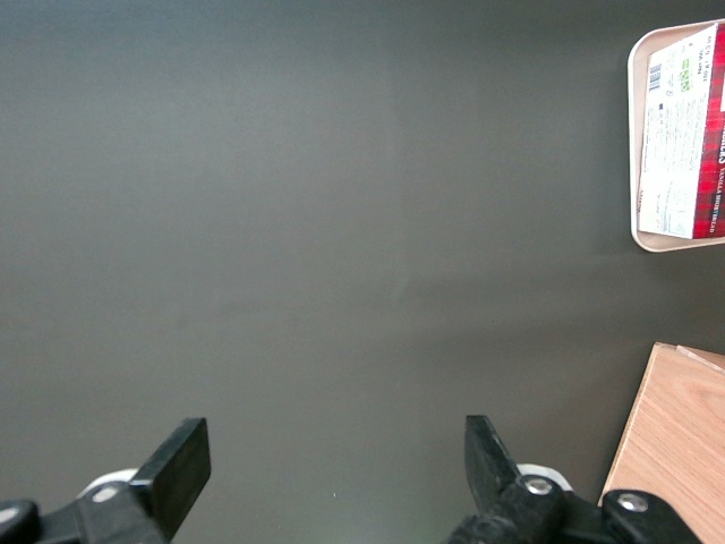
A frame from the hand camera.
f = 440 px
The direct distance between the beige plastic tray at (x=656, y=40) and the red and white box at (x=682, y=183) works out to 176 mm.
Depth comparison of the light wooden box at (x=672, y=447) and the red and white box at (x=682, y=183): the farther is the light wooden box.
